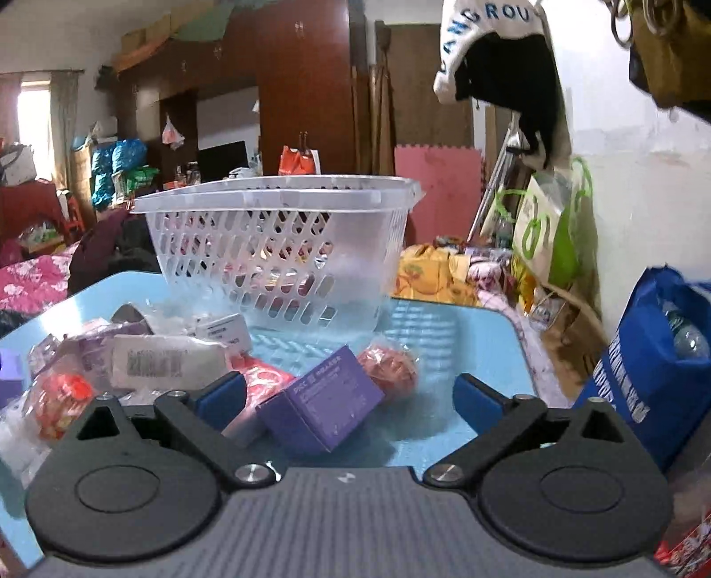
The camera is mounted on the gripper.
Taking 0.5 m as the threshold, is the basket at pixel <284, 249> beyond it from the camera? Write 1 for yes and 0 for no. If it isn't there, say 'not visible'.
0
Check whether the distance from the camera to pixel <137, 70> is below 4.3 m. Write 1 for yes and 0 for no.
1
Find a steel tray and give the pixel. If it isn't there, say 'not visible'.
not visible
